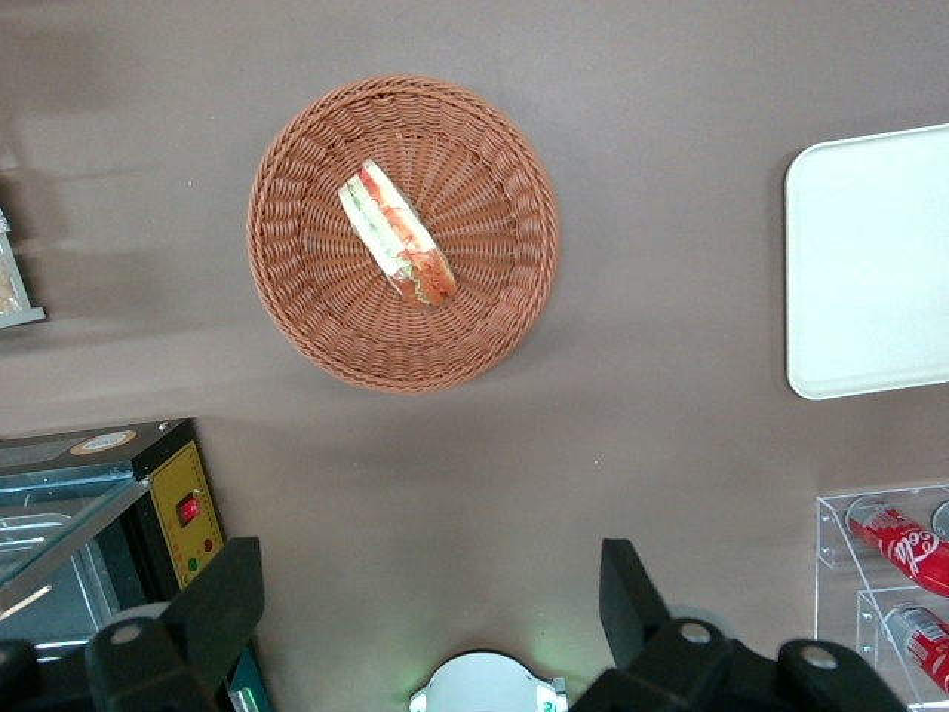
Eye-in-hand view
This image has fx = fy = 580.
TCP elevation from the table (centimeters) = 46.3
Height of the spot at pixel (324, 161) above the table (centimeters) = 1.6
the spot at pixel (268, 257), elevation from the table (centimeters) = 4.9
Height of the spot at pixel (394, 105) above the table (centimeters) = 3.1
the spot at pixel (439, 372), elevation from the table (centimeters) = 4.9
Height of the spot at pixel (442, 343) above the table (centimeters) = 2.0
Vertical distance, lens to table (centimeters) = 60.7
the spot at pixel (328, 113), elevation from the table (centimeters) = 5.0
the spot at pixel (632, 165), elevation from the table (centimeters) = 0.0
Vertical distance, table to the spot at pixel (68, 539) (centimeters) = 23.0
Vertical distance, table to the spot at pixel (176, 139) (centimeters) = 0.0
